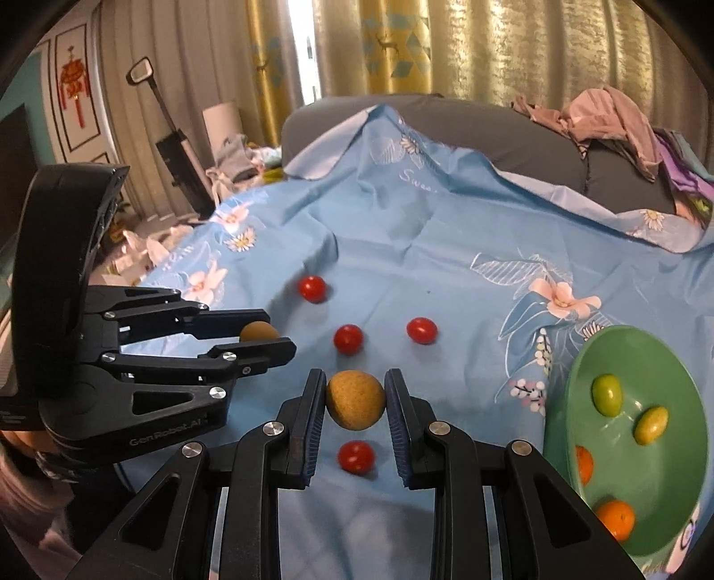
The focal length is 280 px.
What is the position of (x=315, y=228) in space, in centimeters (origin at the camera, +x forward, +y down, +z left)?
(38.5, -11.3, 5.8)

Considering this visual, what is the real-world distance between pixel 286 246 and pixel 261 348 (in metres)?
0.28

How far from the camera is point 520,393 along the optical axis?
0.620 feet

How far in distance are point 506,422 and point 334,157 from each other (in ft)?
2.08

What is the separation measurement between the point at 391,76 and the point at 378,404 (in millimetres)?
1053

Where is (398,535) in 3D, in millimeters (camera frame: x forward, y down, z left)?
(138, 157, -29)

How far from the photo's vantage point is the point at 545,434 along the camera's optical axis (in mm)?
154

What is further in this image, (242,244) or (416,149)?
(416,149)

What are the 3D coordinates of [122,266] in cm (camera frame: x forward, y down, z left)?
(63.2, -12.6, 73.8)

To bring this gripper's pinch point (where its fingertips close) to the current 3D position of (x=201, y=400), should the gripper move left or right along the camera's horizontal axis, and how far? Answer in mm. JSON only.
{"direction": "left", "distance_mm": 61}

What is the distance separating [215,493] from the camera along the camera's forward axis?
0.06m

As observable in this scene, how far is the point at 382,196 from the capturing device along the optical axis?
0.48 meters

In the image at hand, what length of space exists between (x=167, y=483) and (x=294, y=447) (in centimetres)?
4.0

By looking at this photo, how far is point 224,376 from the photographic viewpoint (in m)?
0.12

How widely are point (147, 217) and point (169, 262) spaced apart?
78.83 inches

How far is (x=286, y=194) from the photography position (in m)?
0.54

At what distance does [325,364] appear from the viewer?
26.2cm

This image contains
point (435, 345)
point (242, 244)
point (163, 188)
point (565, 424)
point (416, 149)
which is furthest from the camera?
point (163, 188)

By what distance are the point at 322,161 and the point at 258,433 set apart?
0.66 m

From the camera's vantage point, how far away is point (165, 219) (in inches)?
64.77

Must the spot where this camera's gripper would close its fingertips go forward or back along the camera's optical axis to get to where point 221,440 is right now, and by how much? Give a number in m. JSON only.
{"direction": "forward", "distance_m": 0.051}

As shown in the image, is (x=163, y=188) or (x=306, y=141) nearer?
(x=306, y=141)

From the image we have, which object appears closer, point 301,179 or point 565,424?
point 565,424

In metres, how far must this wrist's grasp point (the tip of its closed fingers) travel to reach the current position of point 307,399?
0.04

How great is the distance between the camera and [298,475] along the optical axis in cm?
6.5

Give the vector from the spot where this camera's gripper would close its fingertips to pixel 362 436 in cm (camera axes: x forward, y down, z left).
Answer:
(7.8, 7.0, -0.5)

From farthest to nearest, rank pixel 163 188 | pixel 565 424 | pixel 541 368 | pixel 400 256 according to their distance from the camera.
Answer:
pixel 163 188 > pixel 400 256 > pixel 541 368 > pixel 565 424
